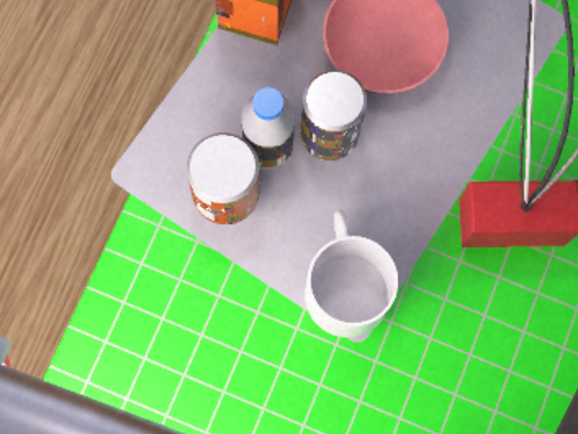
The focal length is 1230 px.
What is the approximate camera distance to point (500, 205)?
50.05 inches

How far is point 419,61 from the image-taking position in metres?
1.38

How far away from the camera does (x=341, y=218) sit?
1.27 m

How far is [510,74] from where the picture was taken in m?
1.39

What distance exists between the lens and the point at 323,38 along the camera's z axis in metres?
1.35

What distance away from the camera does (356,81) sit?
1256 millimetres
